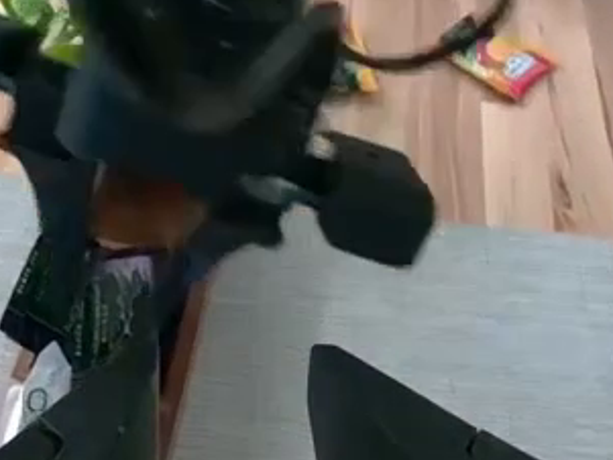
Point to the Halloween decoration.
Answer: I can't see the Halloween decoration here.
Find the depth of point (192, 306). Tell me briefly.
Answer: Depth: 357 millimeters.
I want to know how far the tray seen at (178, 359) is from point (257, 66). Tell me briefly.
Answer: Roughly 213 millimeters in a straight line.
